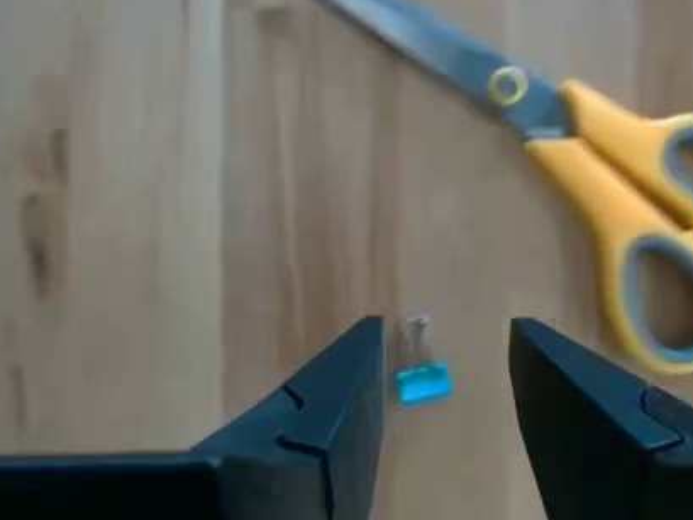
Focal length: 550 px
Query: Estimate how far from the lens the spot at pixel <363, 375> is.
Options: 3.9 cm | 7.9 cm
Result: 7.9 cm
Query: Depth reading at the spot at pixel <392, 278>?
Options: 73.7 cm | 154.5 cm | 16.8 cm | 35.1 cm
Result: 16.8 cm
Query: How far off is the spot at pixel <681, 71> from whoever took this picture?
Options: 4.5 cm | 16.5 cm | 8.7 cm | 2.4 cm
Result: 16.5 cm
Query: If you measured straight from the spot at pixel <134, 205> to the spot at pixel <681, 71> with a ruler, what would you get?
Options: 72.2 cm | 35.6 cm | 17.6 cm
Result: 17.6 cm
